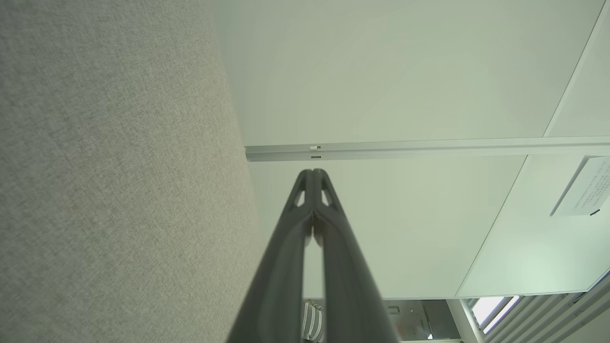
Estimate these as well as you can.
How far does the camera sit from the spot at pixel 458,241? Tell me briefly. Answer: Its depth is about 0.961 m.
How far back from the lens is the metal rail seen at 405,147? Tell me briefly. Answer: The metal rail seen at 405,147 sits about 0.744 m away.
From where the camera sits, does the spot at pixel 199,295 lie nearer than the spot at pixel 383,27? (yes/no) Answer: yes
